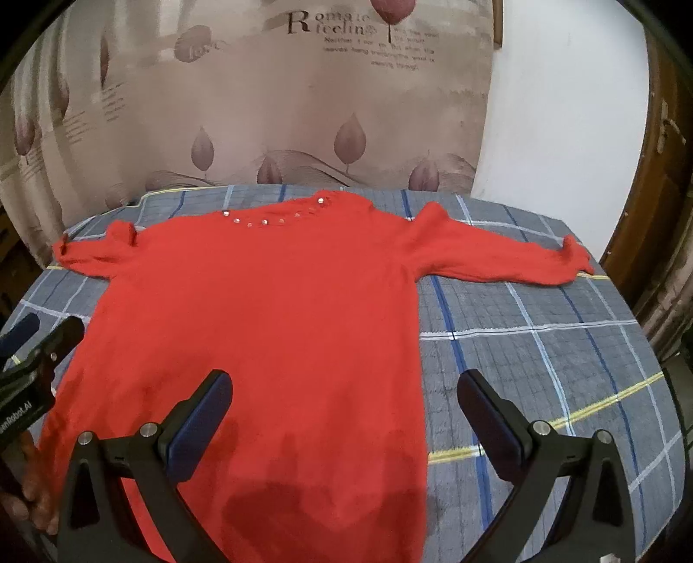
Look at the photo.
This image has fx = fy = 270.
How far back from the lens is pixel <157, 242>, in inches? Just the number. 11.1
How far back from the lens is pixel <225, 316>, in inches? Just the number. 8.8
How far back from the lens is pixel <317, 223>, in inches? Just the number. 13.3
